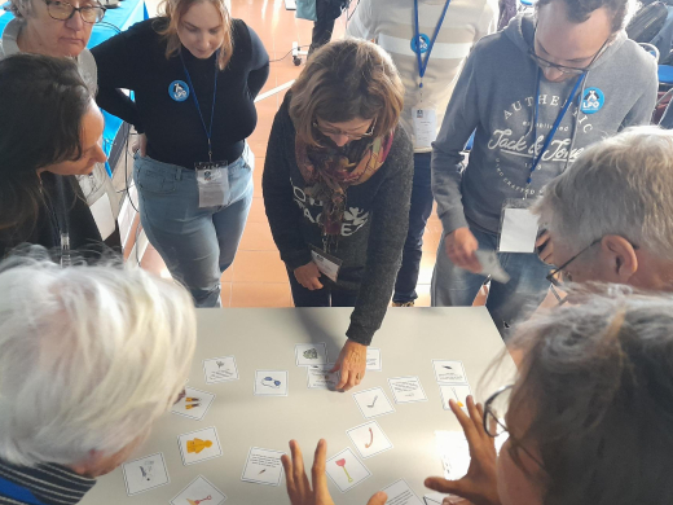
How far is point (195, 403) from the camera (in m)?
1.391
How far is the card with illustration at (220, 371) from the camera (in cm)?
149.6
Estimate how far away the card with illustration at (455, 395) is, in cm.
147.4
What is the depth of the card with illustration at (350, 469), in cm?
124.8
